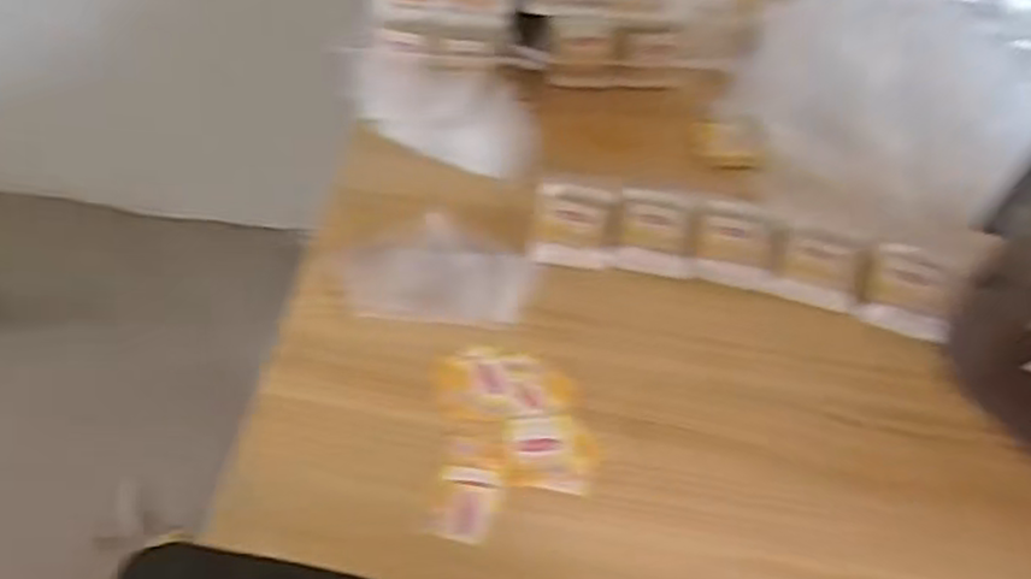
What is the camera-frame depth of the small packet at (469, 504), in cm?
55.3
